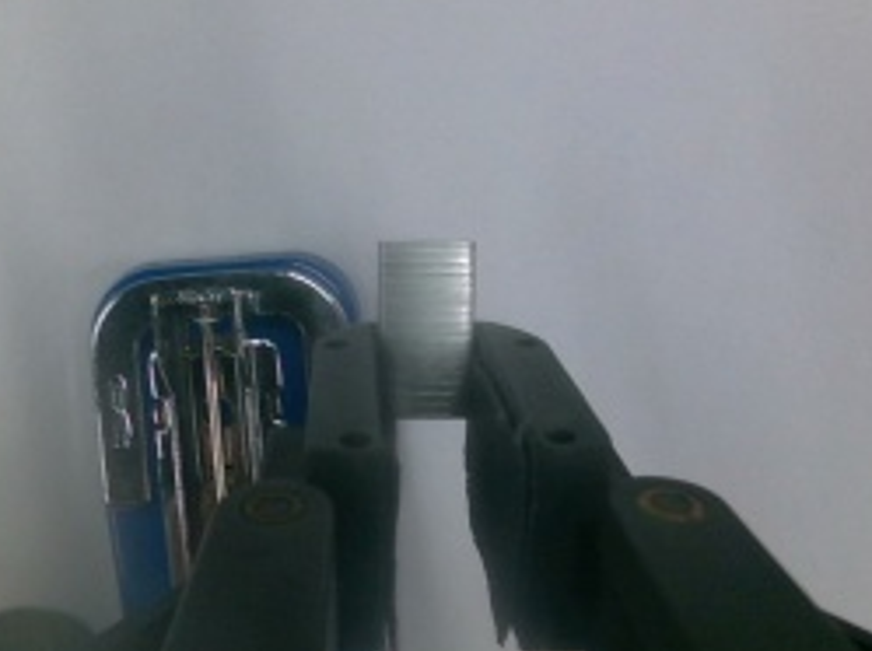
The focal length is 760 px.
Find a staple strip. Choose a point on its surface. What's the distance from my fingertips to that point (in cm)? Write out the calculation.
Where the fingertips would meet: at (416, 383), depth: about 11.2 cm
Staple strip: at (425, 323), depth: about 10.9 cm
Forward = object depth - fingertip depth = 10.9 - 11.2 = -0.3 cm
Right of the fingertips: about 0.1 cm
Down from the fingertips: about -0.9 cm
Distance = sqrt(forward^2 + right^2 + down^2) = sqrt((-0.3)^2 + 0.1^2 + (-0.9)^2) = 1.0 cm
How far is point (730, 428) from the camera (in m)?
0.178
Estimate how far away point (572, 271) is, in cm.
17.5
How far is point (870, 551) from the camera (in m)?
0.180
